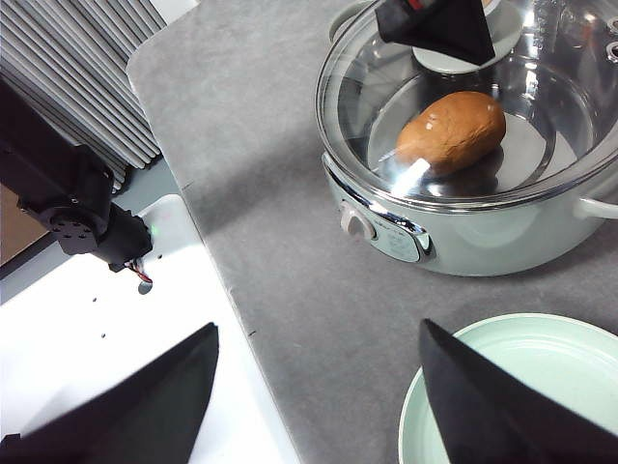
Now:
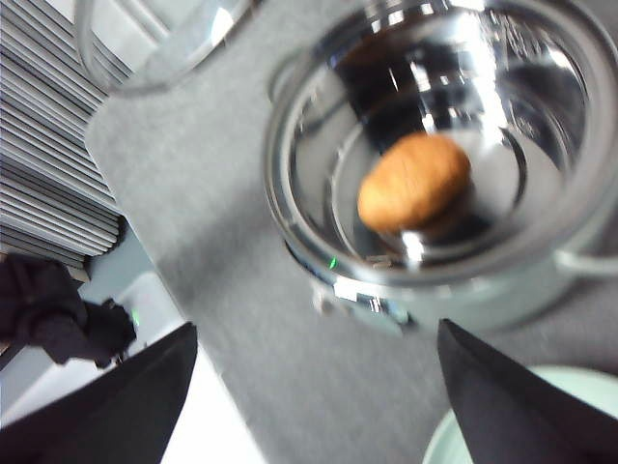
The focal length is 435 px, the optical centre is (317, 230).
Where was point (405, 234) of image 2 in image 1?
[431, 182]
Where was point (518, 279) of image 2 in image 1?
[537, 210]
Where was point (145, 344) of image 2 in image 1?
[160, 256]
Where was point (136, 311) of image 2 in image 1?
[156, 226]
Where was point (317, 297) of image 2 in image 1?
[346, 215]
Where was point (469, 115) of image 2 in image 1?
[511, 92]
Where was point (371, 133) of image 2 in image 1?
[413, 92]
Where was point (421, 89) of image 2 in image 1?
hidden
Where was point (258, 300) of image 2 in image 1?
[276, 230]
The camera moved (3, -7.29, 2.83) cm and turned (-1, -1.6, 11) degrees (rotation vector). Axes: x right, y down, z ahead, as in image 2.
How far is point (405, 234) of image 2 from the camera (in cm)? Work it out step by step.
Same point in image 1: (431, 182)
Lens distortion: small
With the camera's turn undone = (431, 182) rotated by (1, 1.6, -11) degrees = (432, 152)
Disparity in y = 152 - 234 = -82 px
Pixels from centre = 152 - 230 = -78 px
Depth = (focal length × move down - pixels from centre × move ahead) / disparity = (435 × (-7.29) - (-78) × 2.83) / (-82) = (-3171.15 - (-220.74)) / (-82) = -2950.41 / (-82) = 36.0 cm
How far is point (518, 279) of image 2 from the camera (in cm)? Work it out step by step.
Same point in image 1: (537, 210)
Lens distortion: small
With the camera's turn undone = (537, 210) rotated by (1, 1.6, -11) degrees = (544, 159)
Disparity in y = 159 - 279 = -120 px
Pixels from centre = 159 - 230 = -71 px
Depth = (focal length × move down - pixels from centre × move ahead) / disparity = (435 × (-7.29) - (-71) × 2.83) / (-120) = (-3171.15 - (-200.93)) / (-120) = -2970.22 / (-120) = 24.8 cm
